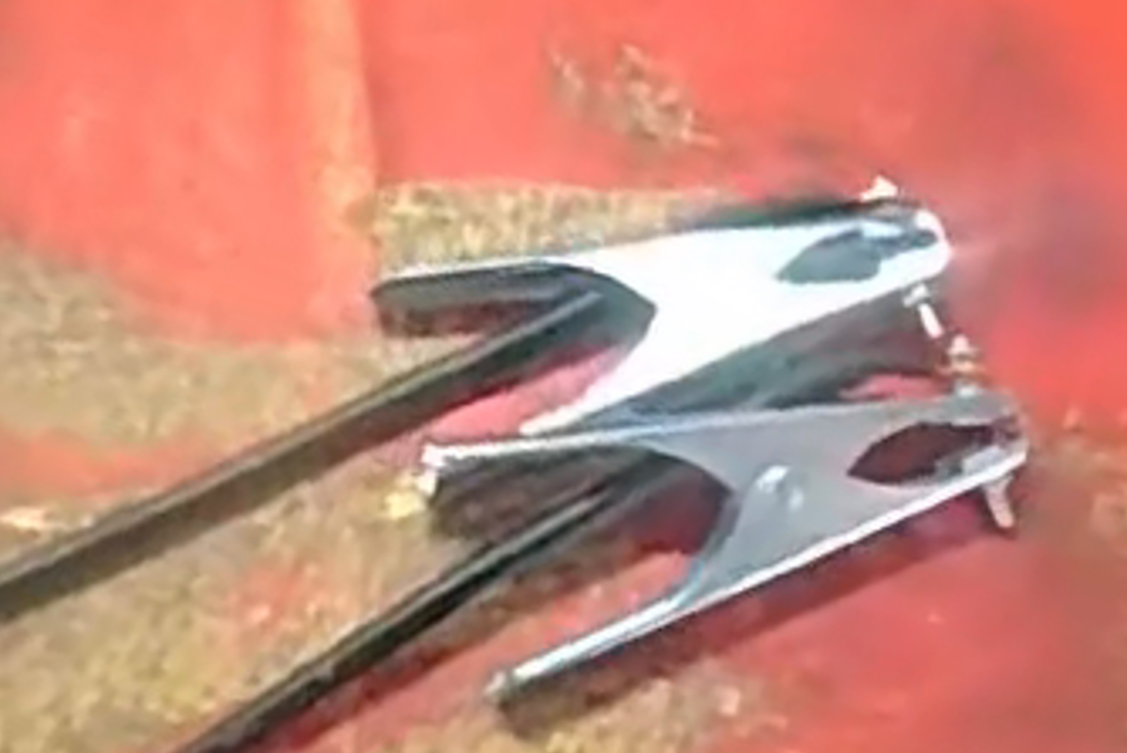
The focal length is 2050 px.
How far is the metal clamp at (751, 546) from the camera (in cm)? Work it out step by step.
Opposite edges: (423, 469), (1026, 438)
Real span ≈ 14.2 cm
Span in the image = √((1026 − 423)² + (469 − 438)²) = 604 px
Distance from the camera = focal length × real span ÷ span in the image = 2050 × 14.2 ÷ 604 = 48.2 cm
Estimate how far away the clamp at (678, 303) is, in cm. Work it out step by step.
Opposite edges: (384, 317), (940, 218)
Real span ≈ 13.8 cm
Span in the image = √((940 − 384)² + (317 − 218)²) = 565 px
Distance from the camera = focal length × real span ÷ span in the image = 2050 × 13.8 ÷ 565 = 50.1 cm
